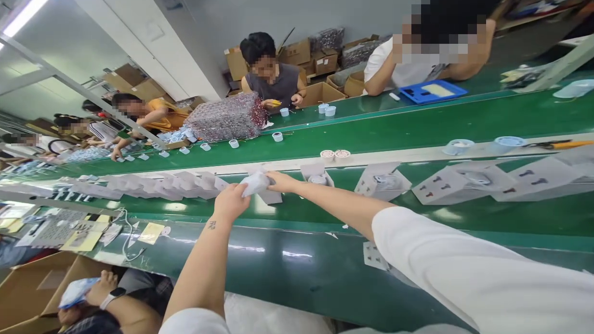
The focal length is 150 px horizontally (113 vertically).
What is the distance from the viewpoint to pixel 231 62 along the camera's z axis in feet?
7.931

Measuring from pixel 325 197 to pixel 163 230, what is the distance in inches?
32.00

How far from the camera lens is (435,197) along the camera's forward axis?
606 millimetres

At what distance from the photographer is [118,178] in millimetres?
594

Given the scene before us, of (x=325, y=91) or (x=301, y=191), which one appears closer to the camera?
(x=301, y=191)

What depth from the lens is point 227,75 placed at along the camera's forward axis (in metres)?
2.911

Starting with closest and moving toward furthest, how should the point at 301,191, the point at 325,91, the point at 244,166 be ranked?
the point at 301,191
the point at 244,166
the point at 325,91

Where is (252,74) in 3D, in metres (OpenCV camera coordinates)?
(-0.300, -0.827, 0.987)

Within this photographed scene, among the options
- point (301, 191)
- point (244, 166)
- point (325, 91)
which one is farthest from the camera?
point (325, 91)

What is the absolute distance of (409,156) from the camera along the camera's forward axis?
2.544 ft

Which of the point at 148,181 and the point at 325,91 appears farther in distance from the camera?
the point at 325,91

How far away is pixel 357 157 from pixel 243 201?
57.5cm

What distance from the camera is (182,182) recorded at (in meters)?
0.552

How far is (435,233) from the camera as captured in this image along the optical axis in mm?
236

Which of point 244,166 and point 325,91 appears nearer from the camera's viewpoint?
point 244,166

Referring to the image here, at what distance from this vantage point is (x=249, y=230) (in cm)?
57.6

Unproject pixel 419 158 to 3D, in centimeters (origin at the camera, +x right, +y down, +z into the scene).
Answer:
(46.0, -4.7, 78.1)

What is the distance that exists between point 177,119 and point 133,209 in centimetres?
130.5

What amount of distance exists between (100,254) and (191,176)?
82.8 centimetres

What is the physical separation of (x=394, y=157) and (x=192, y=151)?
1219mm

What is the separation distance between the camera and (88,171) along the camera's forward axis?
1233 millimetres

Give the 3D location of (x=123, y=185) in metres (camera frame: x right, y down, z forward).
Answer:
(-0.953, 0.140, 0.604)

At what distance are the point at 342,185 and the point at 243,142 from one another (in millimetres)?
668
